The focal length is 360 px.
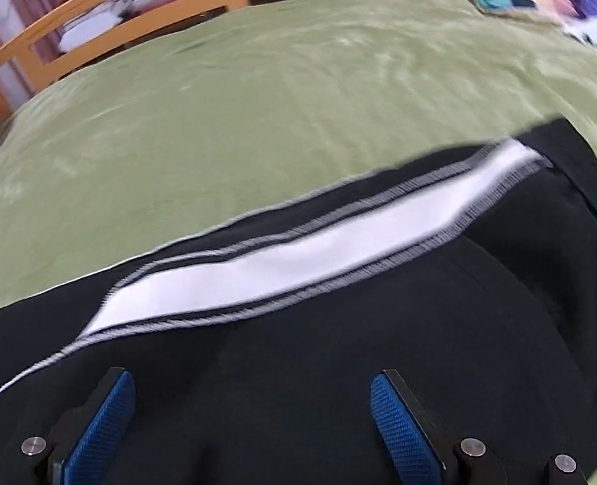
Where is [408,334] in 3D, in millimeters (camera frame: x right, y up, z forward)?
(55, -43, 165)

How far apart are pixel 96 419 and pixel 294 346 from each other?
11.2cm

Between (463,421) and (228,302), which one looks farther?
(228,302)

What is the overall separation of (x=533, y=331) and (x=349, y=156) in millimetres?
225

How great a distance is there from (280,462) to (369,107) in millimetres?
358

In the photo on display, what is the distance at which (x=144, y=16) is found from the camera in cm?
79.1

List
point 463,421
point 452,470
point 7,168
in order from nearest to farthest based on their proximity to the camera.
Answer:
point 452,470 → point 463,421 → point 7,168

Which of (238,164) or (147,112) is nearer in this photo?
(238,164)

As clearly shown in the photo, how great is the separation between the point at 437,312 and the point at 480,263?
0.139 feet

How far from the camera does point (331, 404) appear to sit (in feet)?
0.485

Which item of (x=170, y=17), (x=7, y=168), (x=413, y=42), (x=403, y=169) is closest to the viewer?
(x=403, y=169)

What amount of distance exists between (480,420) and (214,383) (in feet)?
0.420

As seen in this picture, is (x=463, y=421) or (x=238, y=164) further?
(x=238, y=164)

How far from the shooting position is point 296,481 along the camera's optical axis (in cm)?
12.3

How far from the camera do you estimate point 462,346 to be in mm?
153

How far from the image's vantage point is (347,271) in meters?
0.206

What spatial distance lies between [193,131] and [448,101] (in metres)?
0.307

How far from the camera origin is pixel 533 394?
127 millimetres

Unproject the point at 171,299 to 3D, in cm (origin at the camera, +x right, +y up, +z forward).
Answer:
(-6.9, -3.1, 18.5)

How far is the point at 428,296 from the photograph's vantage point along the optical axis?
0.590 feet

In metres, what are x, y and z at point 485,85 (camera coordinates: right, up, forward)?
(0.243, 0.204, 0.383)

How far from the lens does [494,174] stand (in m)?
0.205

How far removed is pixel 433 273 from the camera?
191mm
